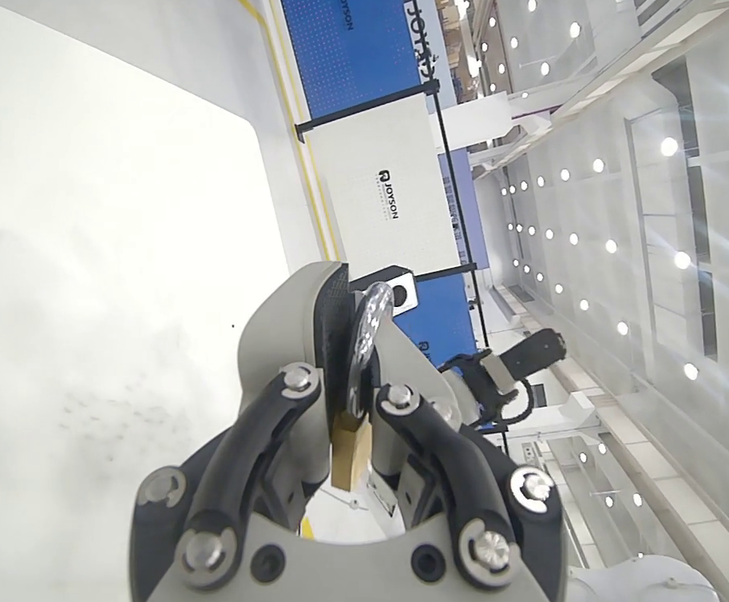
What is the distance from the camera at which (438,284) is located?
3081mm

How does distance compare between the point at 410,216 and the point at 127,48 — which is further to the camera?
the point at 410,216

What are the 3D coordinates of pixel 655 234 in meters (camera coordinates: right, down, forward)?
(4.232, -0.960, 5.451)

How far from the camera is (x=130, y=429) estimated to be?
31.3 centimetres

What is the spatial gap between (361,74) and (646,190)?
4939 millimetres

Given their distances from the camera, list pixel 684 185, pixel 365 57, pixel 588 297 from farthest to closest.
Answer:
pixel 588 297 > pixel 684 185 > pixel 365 57

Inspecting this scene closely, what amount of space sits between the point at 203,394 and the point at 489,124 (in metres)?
6.955

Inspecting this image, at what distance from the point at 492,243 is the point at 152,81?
817.9 centimetres

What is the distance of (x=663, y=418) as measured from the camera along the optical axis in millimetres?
5710

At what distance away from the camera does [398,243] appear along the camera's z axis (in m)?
3.036

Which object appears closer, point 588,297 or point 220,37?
point 220,37

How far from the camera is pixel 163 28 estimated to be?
1533mm

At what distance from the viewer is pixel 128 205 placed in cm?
35.4

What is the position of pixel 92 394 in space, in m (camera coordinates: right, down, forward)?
(-0.211, 0.072, 0.285)

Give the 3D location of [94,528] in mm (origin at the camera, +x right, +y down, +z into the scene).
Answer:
(-199, 168, 268)

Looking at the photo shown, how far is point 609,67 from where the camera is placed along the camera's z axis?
5079mm

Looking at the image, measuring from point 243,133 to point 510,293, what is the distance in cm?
816.7

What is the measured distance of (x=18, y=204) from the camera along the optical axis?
254 millimetres

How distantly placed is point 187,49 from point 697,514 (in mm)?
7480

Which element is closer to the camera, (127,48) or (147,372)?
(147,372)

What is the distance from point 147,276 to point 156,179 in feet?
0.367

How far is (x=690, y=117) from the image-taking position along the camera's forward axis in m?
4.596

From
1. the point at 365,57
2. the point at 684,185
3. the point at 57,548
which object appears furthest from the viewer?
the point at 684,185
